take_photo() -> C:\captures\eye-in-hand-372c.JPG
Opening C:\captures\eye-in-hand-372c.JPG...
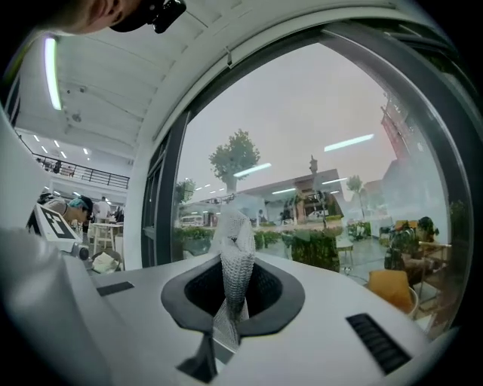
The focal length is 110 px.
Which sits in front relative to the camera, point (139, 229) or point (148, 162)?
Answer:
point (139, 229)
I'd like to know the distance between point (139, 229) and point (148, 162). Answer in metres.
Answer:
1.03
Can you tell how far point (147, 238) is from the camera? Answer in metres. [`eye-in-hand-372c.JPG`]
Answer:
1.26
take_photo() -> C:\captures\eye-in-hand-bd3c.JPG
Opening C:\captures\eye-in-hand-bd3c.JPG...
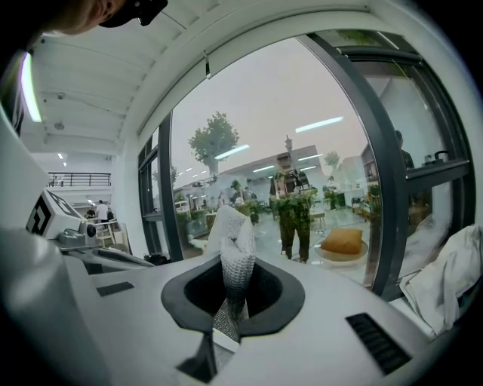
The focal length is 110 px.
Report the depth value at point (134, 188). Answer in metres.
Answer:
1.43
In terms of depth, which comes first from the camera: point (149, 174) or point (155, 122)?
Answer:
point (155, 122)
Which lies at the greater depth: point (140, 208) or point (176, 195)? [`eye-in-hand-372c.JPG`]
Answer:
point (140, 208)
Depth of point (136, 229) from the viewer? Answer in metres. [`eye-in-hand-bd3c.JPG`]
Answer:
1.37
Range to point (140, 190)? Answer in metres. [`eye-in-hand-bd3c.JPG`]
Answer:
1.47
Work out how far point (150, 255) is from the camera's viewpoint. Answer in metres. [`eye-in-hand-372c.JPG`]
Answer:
1.19
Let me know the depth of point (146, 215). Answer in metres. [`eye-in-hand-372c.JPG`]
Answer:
1.26
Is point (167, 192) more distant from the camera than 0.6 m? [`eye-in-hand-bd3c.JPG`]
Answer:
Yes.
